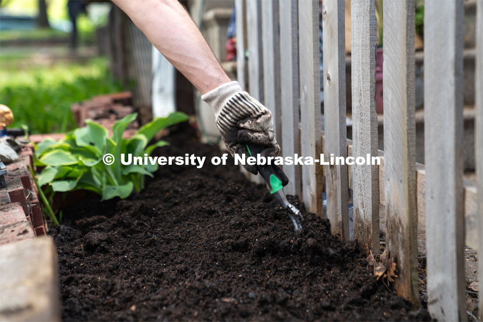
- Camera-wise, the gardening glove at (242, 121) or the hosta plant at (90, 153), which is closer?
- The gardening glove
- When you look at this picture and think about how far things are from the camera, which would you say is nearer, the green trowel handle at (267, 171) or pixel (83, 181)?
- The green trowel handle at (267, 171)
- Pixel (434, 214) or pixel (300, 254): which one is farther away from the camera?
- Pixel (300, 254)
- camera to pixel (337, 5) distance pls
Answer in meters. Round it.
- About 1.3 metres
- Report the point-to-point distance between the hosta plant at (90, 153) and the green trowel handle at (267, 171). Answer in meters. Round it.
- About 0.6 metres
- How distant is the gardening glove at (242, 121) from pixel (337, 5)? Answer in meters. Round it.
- About 0.3 metres
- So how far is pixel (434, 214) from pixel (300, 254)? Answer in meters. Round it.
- About 0.3 metres
